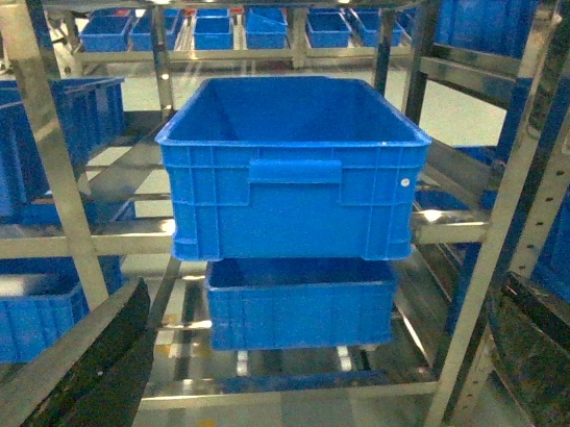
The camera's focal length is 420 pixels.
jaw tips to the crate at column 294, row 167 forward along the tool axis (inches) ... 13.4
